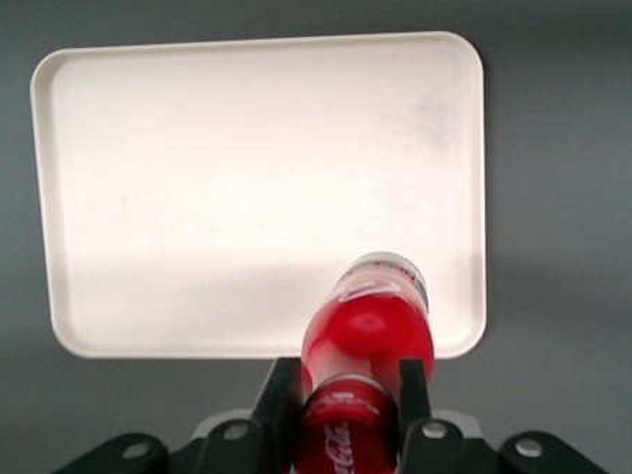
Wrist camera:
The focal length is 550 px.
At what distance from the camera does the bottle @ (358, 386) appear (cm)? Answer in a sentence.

Seen from the camera, the bottle @ (358, 386) lies at a depth of 14.5 centimeters.

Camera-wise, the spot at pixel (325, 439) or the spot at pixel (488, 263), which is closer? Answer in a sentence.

Out of the spot at pixel (325, 439) and the spot at pixel (488, 263), closest to the camera is the spot at pixel (325, 439).

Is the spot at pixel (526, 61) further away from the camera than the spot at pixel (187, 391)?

No.

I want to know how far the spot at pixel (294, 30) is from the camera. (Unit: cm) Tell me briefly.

The spot at pixel (294, 30) sits 44.3 centimeters from the camera.

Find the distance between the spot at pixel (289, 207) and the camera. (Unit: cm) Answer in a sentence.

The estimated depth of the spot at pixel (289, 207) from the camera is 46.8 centimeters.

